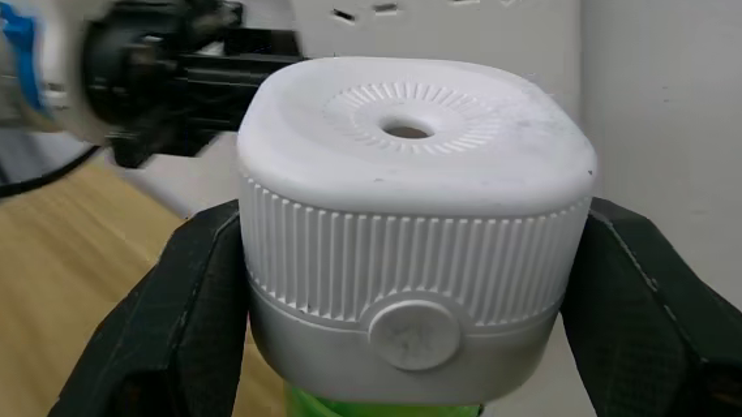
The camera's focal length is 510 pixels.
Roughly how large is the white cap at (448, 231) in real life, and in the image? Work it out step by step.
True size ≈ 5.0 cm
Edges: (243, 224), (579, 237)
Size in the image = √((579 − 243)² + (237 − 224)²) = 336 px
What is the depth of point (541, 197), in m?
0.067
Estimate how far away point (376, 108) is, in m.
0.095
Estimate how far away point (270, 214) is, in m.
0.071
